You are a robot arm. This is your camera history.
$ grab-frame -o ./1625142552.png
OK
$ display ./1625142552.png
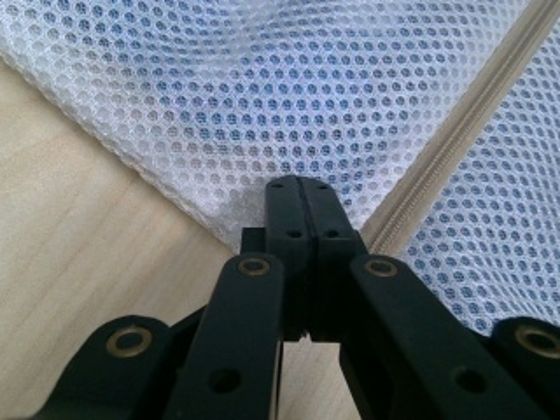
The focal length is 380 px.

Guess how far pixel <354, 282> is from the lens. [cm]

6.9

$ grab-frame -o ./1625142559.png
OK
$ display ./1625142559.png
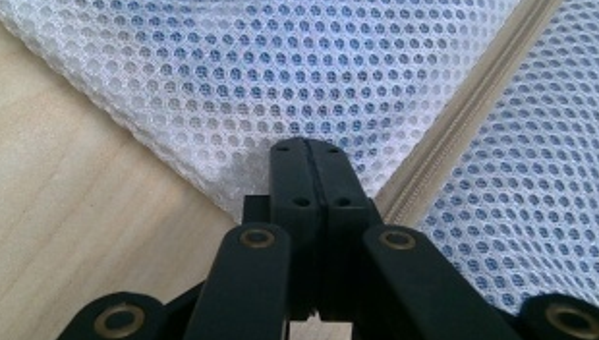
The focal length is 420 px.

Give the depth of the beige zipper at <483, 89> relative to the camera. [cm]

13.2

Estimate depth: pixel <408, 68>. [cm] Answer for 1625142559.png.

12.4

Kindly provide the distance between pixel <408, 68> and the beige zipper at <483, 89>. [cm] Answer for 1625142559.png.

2.7

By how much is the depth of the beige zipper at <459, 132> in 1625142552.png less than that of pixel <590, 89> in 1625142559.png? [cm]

2.1

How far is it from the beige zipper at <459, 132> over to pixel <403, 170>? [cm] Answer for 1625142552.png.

2.7

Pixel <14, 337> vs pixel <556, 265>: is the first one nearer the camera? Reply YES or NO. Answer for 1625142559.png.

YES

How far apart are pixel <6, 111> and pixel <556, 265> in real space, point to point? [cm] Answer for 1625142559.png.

14.3

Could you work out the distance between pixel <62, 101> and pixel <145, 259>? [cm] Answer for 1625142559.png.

4.4

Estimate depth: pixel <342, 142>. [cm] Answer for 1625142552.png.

10.9

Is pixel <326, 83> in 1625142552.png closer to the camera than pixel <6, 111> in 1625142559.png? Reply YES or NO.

NO

